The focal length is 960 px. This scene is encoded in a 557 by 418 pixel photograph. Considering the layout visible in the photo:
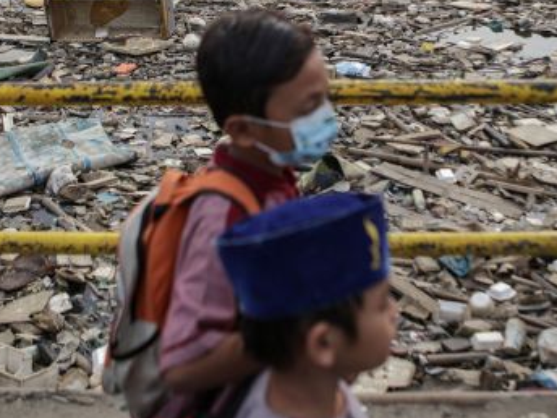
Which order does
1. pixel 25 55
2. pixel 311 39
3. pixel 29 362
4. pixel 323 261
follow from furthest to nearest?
pixel 25 55 → pixel 29 362 → pixel 311 39 → pixel 323 261

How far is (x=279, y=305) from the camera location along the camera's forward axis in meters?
1.70

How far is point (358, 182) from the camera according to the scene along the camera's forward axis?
21.4ft

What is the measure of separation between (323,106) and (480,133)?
5451 millimetres

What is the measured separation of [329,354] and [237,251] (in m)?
0.25

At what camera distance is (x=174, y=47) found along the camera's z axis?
9360mm

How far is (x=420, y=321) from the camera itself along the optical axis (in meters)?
4.94

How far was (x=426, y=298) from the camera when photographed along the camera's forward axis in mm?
5061

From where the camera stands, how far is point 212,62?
6.43 ft

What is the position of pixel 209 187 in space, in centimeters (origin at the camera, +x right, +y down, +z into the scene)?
(-14, -4, 194)

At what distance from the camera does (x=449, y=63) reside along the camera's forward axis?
8.81 metres

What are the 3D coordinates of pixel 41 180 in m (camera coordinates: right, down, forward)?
(-1.64, -0.20, 6.56)

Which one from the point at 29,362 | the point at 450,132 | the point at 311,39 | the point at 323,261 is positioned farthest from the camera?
the point at 450,132

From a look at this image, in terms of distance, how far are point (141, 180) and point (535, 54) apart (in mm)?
4268

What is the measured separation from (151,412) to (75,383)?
2478mm

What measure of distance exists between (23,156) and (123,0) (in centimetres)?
316

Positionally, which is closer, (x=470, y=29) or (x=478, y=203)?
(x=478, y=203)

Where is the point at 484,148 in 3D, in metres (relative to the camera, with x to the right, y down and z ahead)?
(1.49, -0.44, 6.95)

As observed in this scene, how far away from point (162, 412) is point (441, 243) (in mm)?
1132

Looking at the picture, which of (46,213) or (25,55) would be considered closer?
(46,213)

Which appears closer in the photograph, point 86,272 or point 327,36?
point 86,272

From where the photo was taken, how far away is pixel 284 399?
5.98 feet

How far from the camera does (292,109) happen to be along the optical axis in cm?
197
